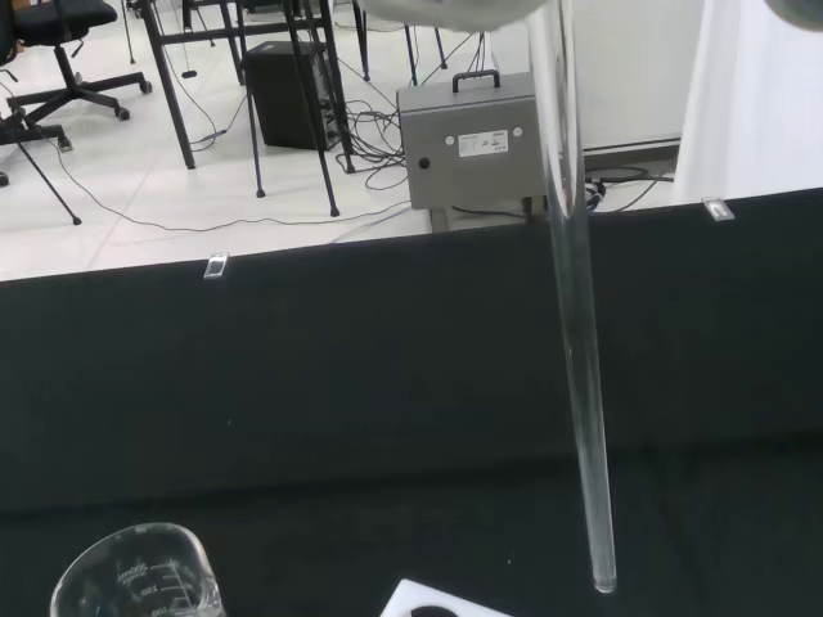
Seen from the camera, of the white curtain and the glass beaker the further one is the white curtain.
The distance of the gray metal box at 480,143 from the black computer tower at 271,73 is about 97.5cm.
